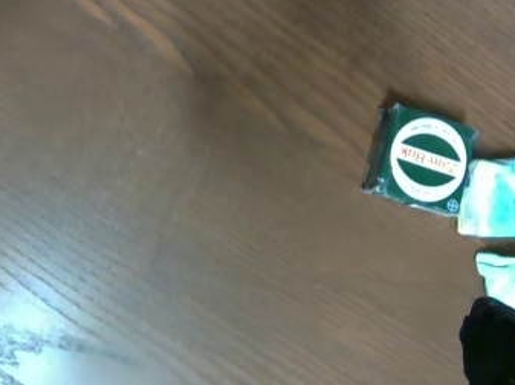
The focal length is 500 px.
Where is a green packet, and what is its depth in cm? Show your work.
Pixel: (421, 152)
Edge pixels: (408, 203), (432, 115)
Apparent span = √((432 - 408)² + (203 - 115)²) = 91 px
Actual span ≈ 6.2 cm
Distance from the camera = focal length × actual span / apparent span = 500 × 6.2 / 91 = 34.1 cm
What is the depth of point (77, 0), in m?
0.331
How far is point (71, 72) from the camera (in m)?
0.326
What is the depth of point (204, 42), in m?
0.341
